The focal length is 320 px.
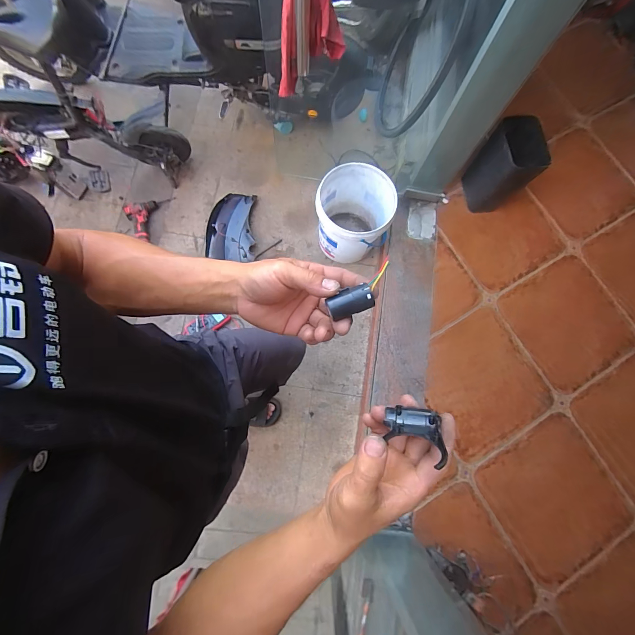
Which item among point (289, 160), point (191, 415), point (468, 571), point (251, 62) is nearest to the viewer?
point (191, 415)

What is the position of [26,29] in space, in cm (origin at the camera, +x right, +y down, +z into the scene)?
(-71.5, -70.9, 77.8)

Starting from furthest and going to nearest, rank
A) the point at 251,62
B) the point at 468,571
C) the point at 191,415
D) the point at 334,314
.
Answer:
the point at 251,62 → the point at 468,571 → the point at 191,415 → the point at 334,314

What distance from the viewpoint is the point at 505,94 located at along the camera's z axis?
3.546 ft

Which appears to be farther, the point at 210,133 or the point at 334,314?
the point at 210,133

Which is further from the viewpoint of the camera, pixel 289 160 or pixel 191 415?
pixel 289 160

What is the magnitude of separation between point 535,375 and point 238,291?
4.424 ft

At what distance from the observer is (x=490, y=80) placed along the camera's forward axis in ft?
3.465

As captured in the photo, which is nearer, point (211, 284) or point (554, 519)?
point (211, 284)

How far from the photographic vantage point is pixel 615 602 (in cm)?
110.6

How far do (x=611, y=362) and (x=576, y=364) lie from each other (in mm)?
141

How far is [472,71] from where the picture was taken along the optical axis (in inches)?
40.91

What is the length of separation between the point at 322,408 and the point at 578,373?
1040 mm

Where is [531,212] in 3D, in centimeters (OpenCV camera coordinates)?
(95.7, -47.0, 141.7)

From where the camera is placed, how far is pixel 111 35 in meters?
1.242

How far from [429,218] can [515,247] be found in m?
0.395

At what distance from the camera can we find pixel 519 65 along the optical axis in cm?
98.3

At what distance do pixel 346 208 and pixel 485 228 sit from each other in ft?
2.022

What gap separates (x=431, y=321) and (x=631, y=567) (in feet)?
3.603

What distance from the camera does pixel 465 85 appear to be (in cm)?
108.6

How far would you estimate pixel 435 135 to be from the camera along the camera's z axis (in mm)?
1265

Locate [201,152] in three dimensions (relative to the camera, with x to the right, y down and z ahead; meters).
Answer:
(-0.549, -0.777, 1.494)

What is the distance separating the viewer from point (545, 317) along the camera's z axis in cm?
132.5
